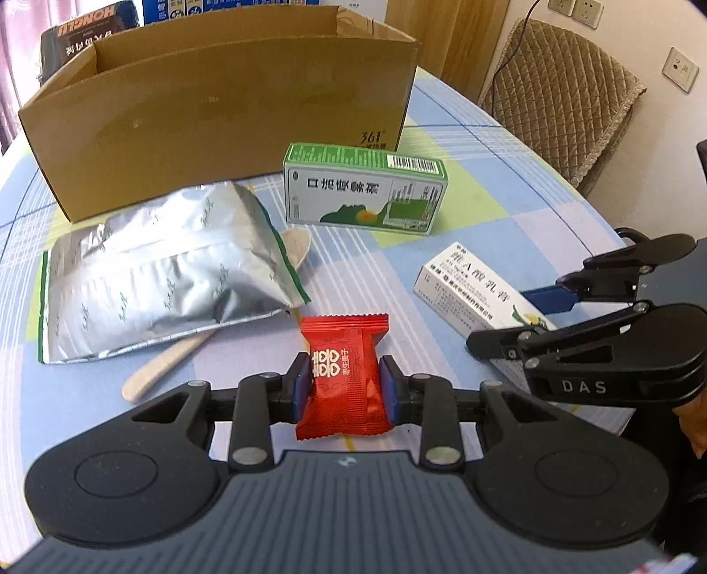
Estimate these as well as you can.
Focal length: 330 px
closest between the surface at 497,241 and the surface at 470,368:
the surface at 470,368
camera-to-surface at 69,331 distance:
13.9 centimeters
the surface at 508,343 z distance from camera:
15.8 centimeters
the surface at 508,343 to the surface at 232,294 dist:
14.4 centimeters
